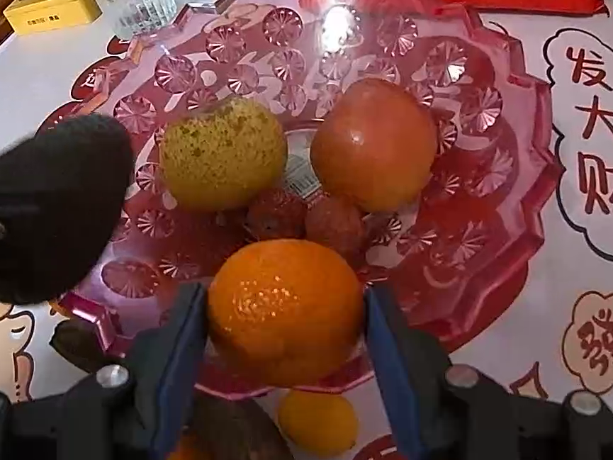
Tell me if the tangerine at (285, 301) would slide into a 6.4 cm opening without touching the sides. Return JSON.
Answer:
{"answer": true}
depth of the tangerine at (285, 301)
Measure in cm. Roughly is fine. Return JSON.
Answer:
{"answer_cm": 10}
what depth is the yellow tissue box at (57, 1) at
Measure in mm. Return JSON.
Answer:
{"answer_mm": 469}
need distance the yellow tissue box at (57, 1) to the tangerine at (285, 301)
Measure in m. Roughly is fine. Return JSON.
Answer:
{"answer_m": 0.54}
